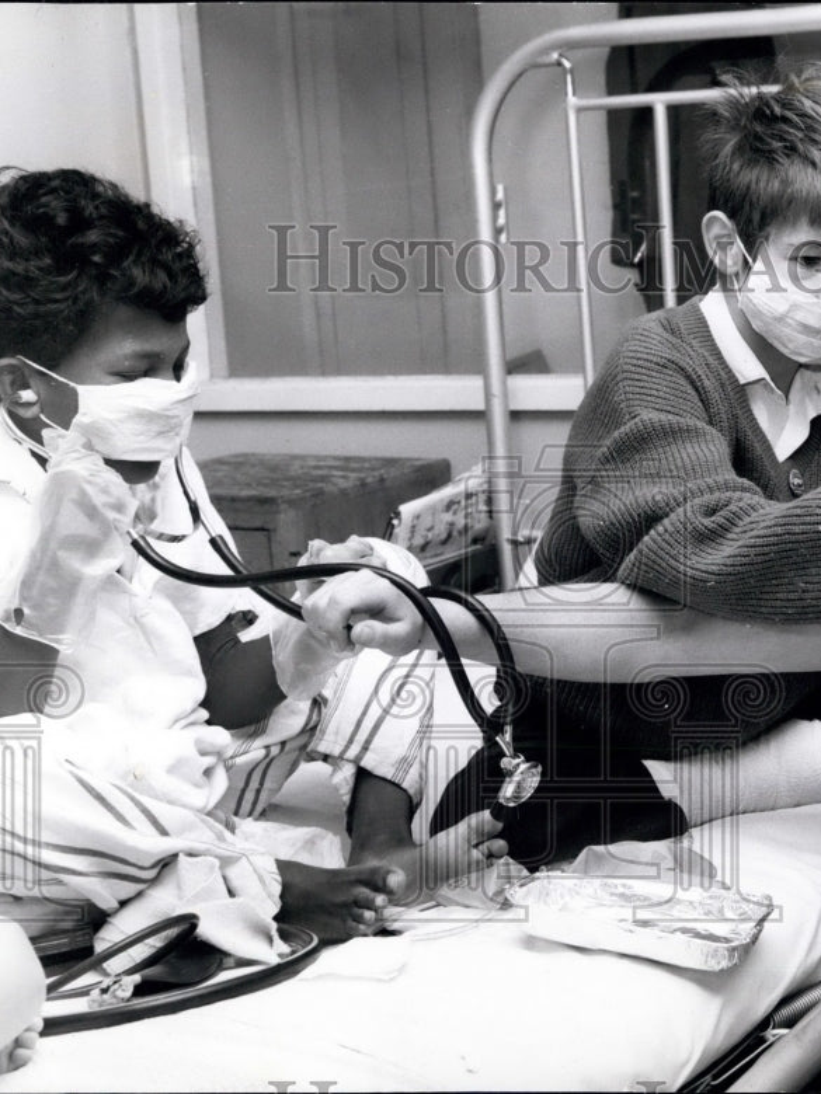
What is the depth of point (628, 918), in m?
0.999
